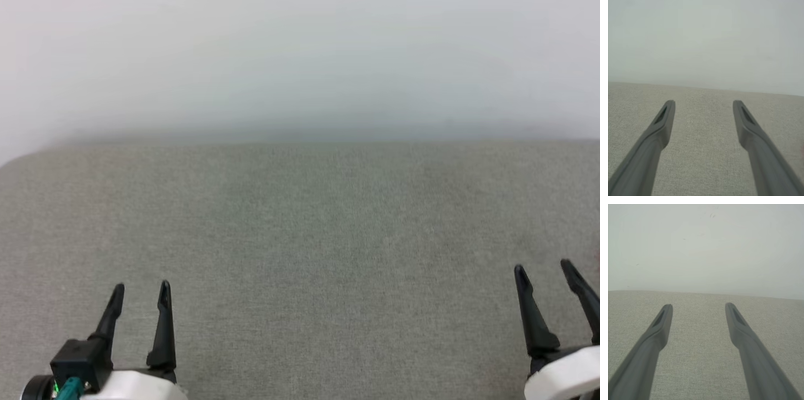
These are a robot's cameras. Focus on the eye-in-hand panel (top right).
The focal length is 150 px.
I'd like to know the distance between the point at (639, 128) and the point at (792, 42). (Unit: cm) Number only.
57.7
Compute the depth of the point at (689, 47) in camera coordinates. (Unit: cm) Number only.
58.8
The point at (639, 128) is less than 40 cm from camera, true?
Yes.
